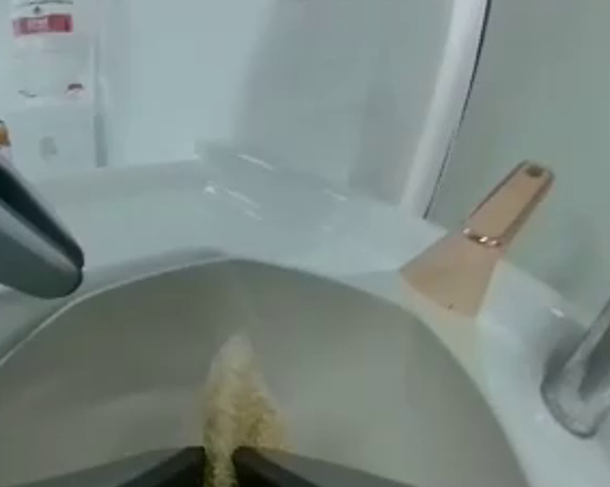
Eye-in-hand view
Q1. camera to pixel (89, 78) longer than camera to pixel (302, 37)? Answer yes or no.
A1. yes

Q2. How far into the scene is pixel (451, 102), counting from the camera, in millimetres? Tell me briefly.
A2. About 398 mm from the camera.

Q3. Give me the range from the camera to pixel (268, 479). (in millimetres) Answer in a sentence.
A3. Its depth is about 79 mm.

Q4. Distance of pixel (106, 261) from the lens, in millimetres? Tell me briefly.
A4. Estimated at 235 mm.

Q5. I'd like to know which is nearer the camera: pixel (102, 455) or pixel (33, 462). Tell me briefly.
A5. Should be pixel (33, 462).

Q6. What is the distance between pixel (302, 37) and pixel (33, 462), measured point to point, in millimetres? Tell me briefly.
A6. Straight line: 460 mm.

